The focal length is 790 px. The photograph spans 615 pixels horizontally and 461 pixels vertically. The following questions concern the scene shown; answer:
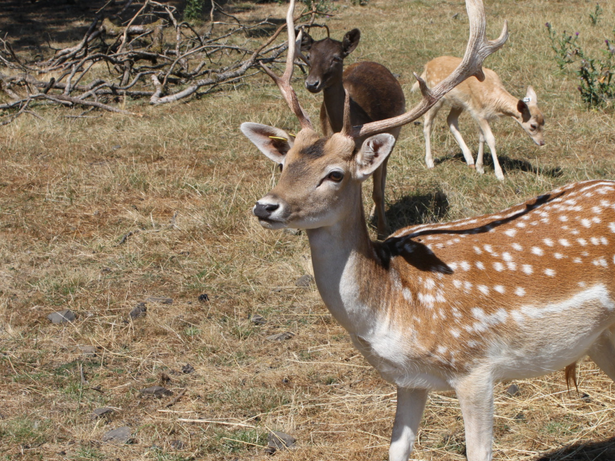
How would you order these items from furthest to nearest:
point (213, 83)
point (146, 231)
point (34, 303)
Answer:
point (213, 83) > point (146, 231) > point (34, 303)

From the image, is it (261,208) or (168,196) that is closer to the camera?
(261,208)

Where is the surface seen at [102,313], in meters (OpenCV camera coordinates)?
(-1.40, 0.57, 5.47)

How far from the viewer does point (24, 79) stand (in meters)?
10.8

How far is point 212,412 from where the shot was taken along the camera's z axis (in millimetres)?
4410

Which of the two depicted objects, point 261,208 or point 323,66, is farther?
point 323,66

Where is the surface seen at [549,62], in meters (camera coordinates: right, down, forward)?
(3.47, -2.41, 11.24)

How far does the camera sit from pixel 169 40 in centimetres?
1458

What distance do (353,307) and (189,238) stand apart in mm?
3630

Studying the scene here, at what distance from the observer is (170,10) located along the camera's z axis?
38.0ft

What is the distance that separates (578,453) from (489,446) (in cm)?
104

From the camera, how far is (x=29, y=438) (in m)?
4.15

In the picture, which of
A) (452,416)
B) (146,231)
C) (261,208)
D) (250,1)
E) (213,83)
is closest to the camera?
(261,208)

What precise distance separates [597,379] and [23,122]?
24.5 ft

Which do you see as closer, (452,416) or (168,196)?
(452,416)

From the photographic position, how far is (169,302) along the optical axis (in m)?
5.60

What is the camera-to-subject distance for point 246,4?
62.0ft

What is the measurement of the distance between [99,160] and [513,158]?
4.40 meters

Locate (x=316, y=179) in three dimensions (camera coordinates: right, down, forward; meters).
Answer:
(0.04, -0.20, 3.08)

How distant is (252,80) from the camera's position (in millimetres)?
11694

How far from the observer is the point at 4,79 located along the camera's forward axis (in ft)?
35.7

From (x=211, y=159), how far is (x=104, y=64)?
5.86 meters

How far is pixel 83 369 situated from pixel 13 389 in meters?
0.41
